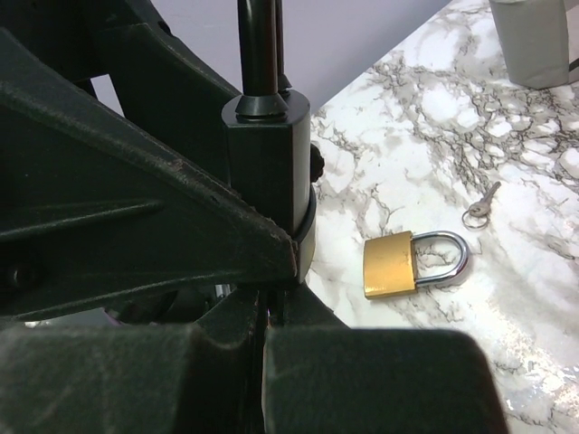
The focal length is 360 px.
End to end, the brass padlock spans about 98 mm.
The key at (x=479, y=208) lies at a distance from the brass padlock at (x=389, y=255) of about 98 mm.
